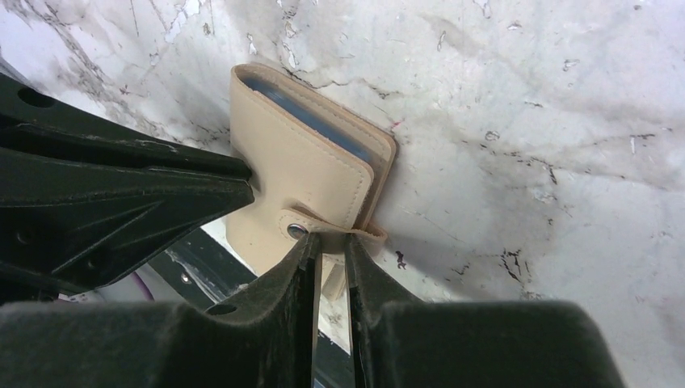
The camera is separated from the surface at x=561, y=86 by 9.1 centimetres.
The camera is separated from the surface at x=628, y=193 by 9.2 centimetres.
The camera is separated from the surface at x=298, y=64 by 13.9 centimetres.
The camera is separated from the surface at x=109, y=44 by 22.4 centimetres.
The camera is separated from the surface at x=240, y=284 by 26.3 centimetres.
